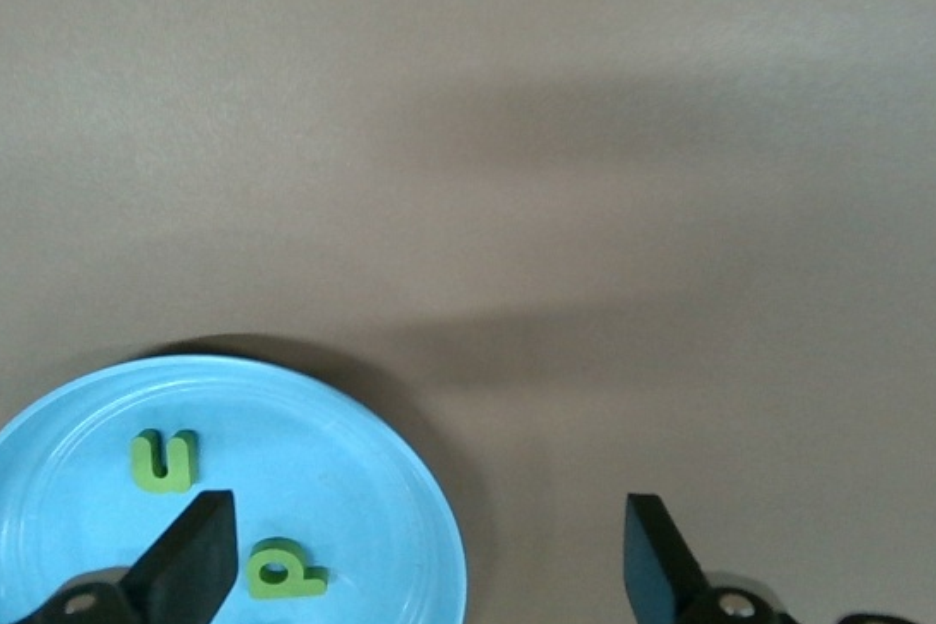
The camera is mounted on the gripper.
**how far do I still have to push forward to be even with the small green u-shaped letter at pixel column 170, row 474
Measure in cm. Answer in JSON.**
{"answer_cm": 9.5}

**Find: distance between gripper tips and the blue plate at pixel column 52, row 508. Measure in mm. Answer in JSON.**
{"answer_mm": 192}

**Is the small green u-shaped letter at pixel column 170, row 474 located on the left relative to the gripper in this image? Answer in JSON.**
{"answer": true}

